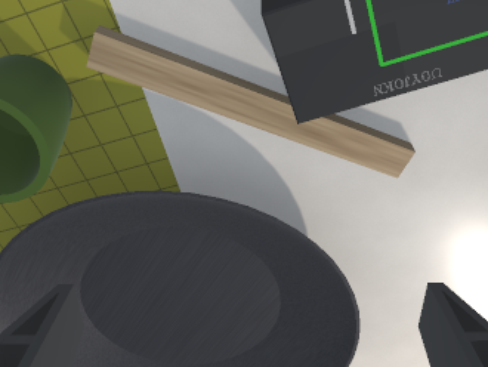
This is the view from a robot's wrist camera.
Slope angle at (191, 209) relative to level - 31 degrees
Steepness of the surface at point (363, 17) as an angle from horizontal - 0 degrees
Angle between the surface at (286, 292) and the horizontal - 26 degrees
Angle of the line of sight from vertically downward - 35 degrees
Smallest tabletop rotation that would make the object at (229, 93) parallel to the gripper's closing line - 22 degrees
